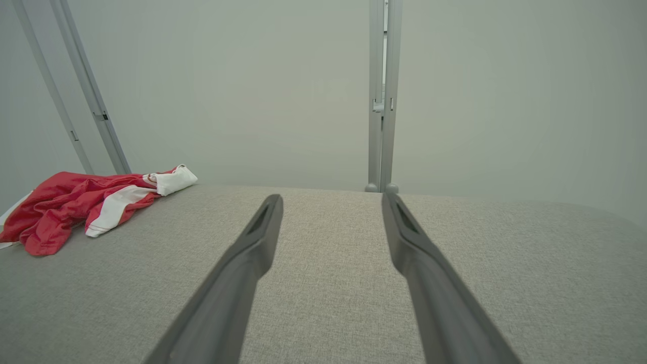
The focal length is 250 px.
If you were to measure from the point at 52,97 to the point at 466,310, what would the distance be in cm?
116.4

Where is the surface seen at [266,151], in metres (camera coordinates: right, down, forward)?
(-0.192, -0.101, 0.838)

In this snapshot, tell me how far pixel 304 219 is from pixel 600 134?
81.1 cm

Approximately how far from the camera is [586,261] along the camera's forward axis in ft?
0.937

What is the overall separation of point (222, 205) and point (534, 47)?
2.612 ft

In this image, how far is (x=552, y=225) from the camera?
35.6 centimetres

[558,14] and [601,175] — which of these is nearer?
[558,14]

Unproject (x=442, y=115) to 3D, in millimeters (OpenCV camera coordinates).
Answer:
(330, -184, 685)

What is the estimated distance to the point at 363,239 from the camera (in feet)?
1.104

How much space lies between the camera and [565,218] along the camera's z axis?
375mm

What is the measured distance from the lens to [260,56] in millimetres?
716

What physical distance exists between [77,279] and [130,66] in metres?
0.793

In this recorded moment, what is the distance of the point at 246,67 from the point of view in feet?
2.418

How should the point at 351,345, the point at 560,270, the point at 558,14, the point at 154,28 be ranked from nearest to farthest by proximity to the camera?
the point at 351,345 → the point at 560,270 → the point at 558,14 → the point at 154,28

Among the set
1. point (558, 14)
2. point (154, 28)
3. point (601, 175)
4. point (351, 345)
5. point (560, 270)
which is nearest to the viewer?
point (351, 345)

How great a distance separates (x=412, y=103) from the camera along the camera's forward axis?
0.692 m

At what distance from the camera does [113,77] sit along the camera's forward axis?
2.755 feet

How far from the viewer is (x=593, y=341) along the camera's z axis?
0.200m

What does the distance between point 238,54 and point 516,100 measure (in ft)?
2.538

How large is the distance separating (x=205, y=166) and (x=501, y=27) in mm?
978

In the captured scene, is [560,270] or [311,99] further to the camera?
[311,99]

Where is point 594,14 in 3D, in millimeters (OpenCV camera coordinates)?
(622, -384, 524)

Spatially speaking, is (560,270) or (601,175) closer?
(560,270)
